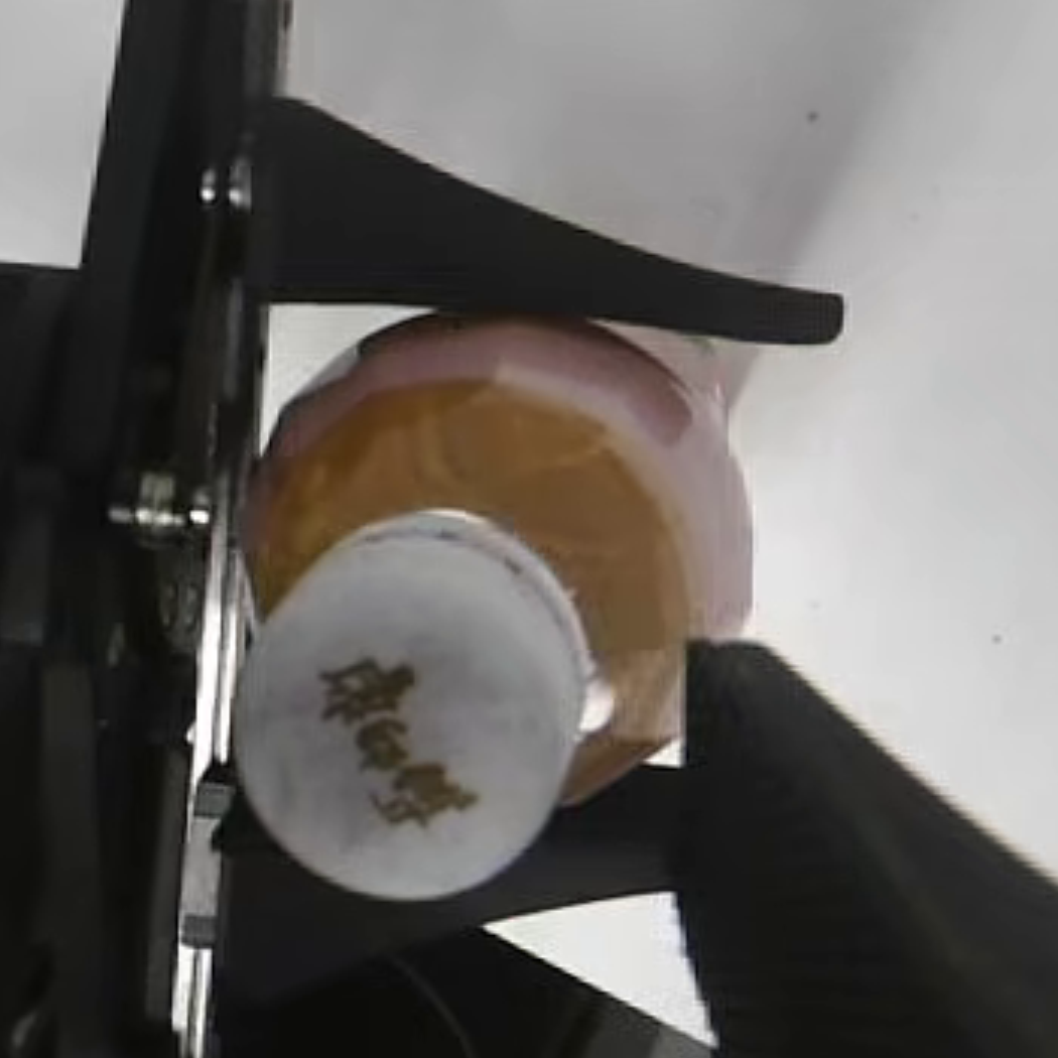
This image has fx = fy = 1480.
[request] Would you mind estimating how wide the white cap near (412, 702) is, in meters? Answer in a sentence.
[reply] For the white cap near (412, 702), the width is 0.028 m.
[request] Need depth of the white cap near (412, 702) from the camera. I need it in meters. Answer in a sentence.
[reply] The white cap near (412, 702) is at a depth of 0.122 m.
